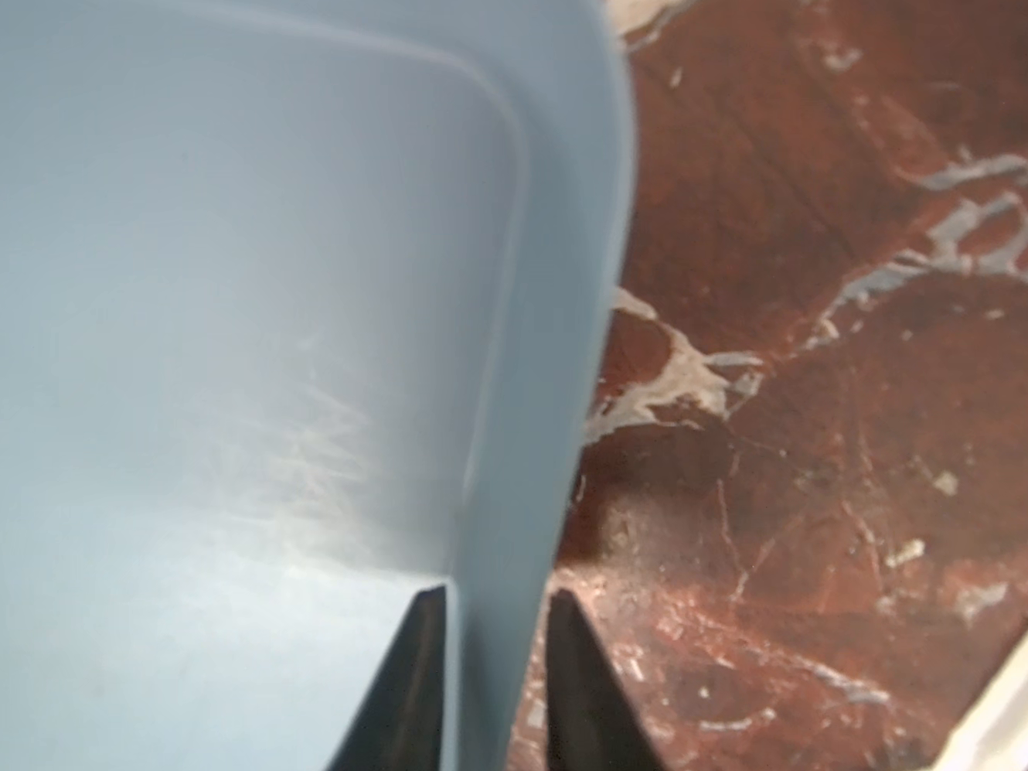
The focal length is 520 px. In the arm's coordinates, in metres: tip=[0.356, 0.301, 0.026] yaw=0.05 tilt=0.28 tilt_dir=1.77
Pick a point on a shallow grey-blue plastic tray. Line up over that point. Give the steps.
Shallow grey-blue plastic tray: at (197, 134)
Where the gripper would land: (496, 580)
Error right in the image ≈ -0.050 m
Error up in the image ≈ 0.080 m
Image right, in the arm's axes = (cos(yaw), sin(yaw)) = (cos(0.05), sin(0.05)) = (0.999, 0.050)
Image up, in the arm's axes = (-sin(yaw), cos(yaw)) = (-0.050, 0.999)
Move = error right · image right + error up · image up = -0.050 · (0.999, 0.050) + 0.080 · (-0.050, 0.999) = (-0.054, 0.077) m
New position = tip + move = (0.356, 0.301) + (-0.054, 0.077) = (0.302, 0.378) m
Distance to move = √((-0.054)² + 0.077²) = 0.094 m
Lined up before the move (within 0.02 m)? 0.094 ≥ 0.02, so no
